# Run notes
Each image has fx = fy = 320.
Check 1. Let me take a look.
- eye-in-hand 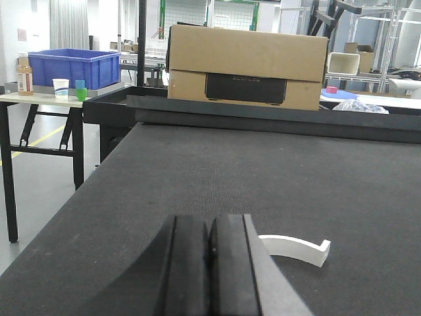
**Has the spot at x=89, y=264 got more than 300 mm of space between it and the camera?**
yes

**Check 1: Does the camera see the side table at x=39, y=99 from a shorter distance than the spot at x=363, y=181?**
no

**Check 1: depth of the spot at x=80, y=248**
383 mm

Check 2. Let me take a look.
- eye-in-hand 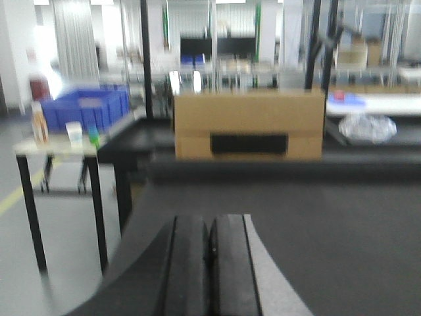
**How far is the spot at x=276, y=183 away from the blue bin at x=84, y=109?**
985 mm

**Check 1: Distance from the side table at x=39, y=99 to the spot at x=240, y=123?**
905 mm

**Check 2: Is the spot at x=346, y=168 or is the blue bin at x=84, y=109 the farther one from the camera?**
the blue bin at x=84, y=109

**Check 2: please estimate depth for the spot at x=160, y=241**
89 mm

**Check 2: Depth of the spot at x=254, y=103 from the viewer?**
981 mm

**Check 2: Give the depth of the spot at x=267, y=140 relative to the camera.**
1010 mm

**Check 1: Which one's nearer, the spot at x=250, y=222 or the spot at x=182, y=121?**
the spot at x=250, y=222

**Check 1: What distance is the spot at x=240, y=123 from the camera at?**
970 mm

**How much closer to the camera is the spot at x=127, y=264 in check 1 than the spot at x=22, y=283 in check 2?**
1246 mm

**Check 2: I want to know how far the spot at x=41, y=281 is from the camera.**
1614 mm

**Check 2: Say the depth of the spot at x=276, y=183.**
1017 mm

